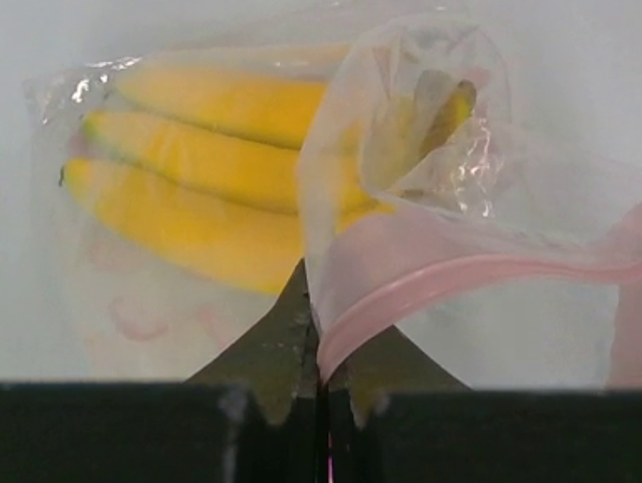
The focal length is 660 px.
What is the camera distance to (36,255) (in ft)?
1.102

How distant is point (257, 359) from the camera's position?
94mm

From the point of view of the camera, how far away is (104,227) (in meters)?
0.365

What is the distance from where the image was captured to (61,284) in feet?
1.118

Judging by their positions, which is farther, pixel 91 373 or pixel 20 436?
pixel 91 373

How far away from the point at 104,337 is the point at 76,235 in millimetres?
57

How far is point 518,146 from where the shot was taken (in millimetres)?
377

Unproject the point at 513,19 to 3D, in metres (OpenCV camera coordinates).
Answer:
(0.111, -0.129, 0.381)

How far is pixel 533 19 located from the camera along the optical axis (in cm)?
38.2

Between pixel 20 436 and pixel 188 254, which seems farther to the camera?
pixel 188 254

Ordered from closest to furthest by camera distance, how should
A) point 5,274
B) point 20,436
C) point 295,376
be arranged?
point 20,436, point 295,376, point 5,274

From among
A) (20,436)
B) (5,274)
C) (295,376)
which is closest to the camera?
(20,436)

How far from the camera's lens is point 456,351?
0.356 meters

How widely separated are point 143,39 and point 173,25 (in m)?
0.018

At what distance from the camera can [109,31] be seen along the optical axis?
13.84 inches

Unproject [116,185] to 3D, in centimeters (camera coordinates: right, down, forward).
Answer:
(-11.2, -3.1, 36.8)

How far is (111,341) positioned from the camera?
0.346m

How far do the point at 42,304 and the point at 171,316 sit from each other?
6.2cm

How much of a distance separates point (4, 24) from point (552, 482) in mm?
379

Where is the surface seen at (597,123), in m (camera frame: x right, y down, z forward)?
(0.158, -0.068, 0.380)

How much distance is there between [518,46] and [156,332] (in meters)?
0.255

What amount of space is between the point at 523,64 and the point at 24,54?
0.272 m

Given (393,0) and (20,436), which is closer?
(20,436)
